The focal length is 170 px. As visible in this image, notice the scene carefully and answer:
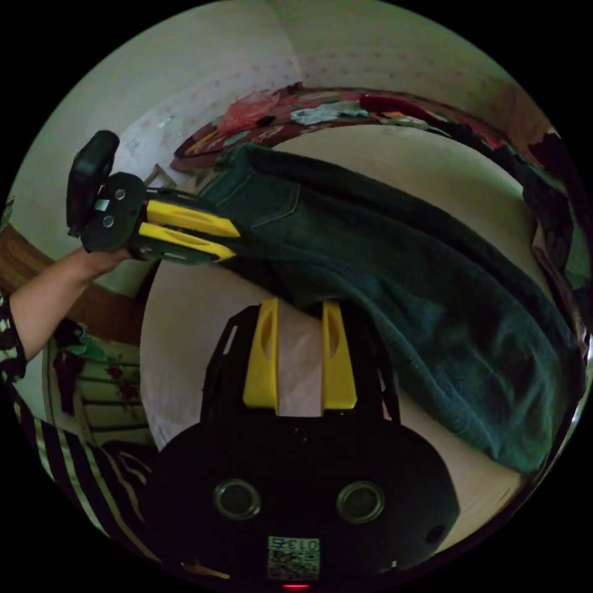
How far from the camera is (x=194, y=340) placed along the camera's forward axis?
0.25 meters

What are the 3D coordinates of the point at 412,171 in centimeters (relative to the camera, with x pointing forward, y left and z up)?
(25.4, -23.6, 25.9)

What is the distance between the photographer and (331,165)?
0.24 meters

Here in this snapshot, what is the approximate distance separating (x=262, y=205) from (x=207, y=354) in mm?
248

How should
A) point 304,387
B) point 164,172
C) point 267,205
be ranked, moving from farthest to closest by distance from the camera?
point 164,172 > point 267,205 > point 304,387

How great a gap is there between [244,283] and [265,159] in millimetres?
257

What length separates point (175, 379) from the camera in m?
0.24

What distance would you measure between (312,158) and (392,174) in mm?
160

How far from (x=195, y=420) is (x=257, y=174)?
0.46m

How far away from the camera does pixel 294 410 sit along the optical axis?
0.18 meters

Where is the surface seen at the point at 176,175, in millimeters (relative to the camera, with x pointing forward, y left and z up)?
(1298, 1244, 1262)

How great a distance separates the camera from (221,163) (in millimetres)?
299

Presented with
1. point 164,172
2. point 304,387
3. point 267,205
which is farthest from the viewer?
point 164,172

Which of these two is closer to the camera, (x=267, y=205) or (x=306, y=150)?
(x=267, y=205)

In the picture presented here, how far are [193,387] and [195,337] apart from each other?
0.08 m

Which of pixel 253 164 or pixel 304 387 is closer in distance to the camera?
pixel 304 387

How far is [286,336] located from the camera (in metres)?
0.20

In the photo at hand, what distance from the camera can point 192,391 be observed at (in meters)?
0.22

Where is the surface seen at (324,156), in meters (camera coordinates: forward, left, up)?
(0.328, -0.064, 0.325)

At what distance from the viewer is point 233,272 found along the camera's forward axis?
26.2cm

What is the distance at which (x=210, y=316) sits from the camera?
0.829 ft

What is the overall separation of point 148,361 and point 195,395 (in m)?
0.15

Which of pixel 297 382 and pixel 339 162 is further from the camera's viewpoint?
pixel 339 162
